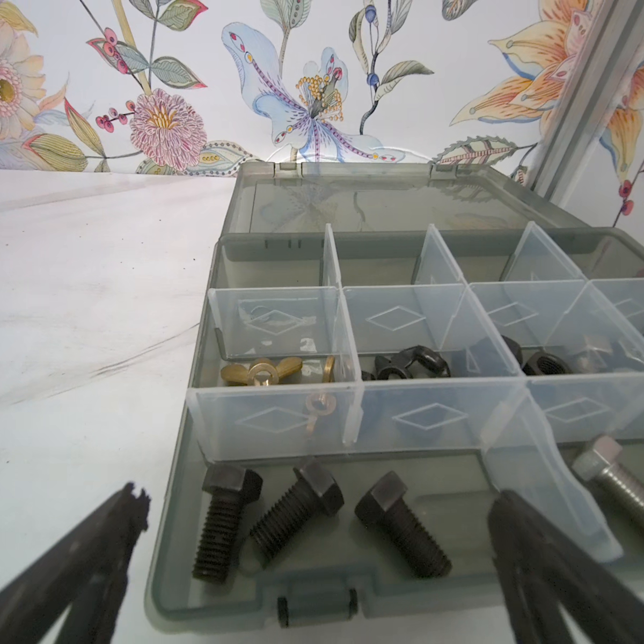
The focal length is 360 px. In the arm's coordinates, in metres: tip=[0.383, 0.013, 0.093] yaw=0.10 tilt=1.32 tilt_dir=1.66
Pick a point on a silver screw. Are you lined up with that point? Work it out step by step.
Silver screw: at (634, 502)
Where the gripper would land if lowered vertically: (303, 556)
Error right in the image ≈ 0.152 m
Error up in the image ≈ 0.028 m
Image right, in the arm's axes = (cos(yaw), sin(yaw)) = (cos(0.10), sin(0.10)) = (0.995, 0.100)
Image up, in the arm's axes = (-sin(yaw), cos(yaw)) = (-0.100, 0.995)
Move = error right × image right + error up × image up = 0.152 × (0.995, 0.100) + 0.028 × (-0.100, 0.995) = (0.148, 0.043) m
Goal = tip + move = (0.383, 0.013) + (0.148, 0.043) = (0.531, 0.056) m
Distance to move = √(0.148² + 0.043²) = 0.154 m
Lined up (within 0.02 m)? 0.154 ≥ 0.02, so no
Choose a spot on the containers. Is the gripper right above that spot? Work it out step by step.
Containers: at (272, 412)
Where the gripper would land if lowered vertically: (303, 556)
Error right in the image ≈ -0.014 m
Error up in the image ≈ 0.050 m
Image right, in the arm's axes = (cos(yaw), sin(yaw)) = (cos(0.10), sin(0.10)) = (0.995, 0.100)
Image up, in the arm's axes = (-sin(yaw), cos(yaw)) = (-0.100, 0.995)
Move = error right × image right + error up × image up = -0.014 × (0.995, 0.100) + 0.050 × (-0.100, 0.995) = (-0.019, 0.048) m
Goal = tip + move = (0.383, 0.013) + (-0.019, 0.048) = (0.364, 0.061) m
Distance to move = √((-0.019)² + 0.048²) = 0.052 m
Lined up (within 0.02 m)? 0.052 ≥ 0.02, so no
